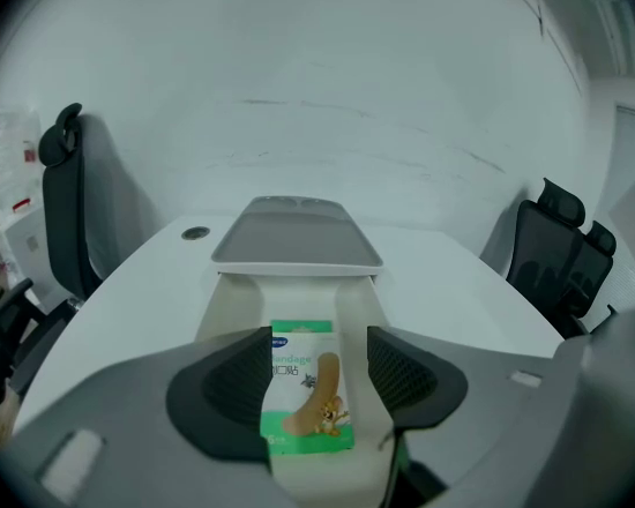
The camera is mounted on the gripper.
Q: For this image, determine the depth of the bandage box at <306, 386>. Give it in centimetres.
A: Estimated at 12.4 cm.
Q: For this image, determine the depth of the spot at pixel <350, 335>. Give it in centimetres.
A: Estimated at 18.5 cm.
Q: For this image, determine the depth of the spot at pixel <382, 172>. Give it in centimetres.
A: Estimated at 45.5 cm.
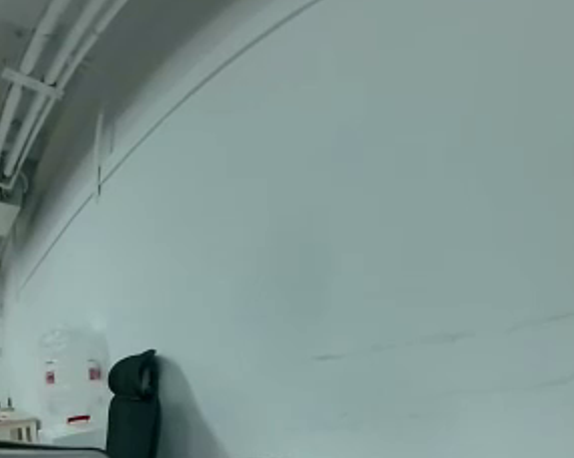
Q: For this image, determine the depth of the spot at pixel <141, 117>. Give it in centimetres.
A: Estimated at 149.6 cm.
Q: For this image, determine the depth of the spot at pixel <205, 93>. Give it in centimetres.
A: Estimated at 118.3 cm.
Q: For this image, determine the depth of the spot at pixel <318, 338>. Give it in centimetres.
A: Estimated at 64.5 cm.
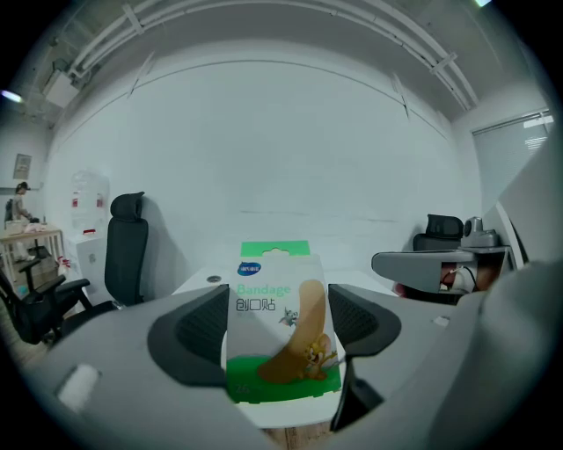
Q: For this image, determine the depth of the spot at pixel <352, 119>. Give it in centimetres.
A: Estimated at 66.4 cm.
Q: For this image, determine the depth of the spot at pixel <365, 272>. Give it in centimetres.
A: Estimated at 73.2 cm.
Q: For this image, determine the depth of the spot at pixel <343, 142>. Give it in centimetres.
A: Estimated at 66.8 cm.
